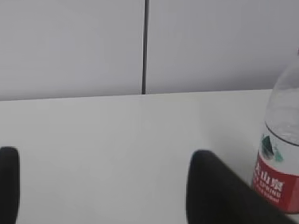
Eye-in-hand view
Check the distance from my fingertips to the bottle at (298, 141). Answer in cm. Approximately 30 centimetres
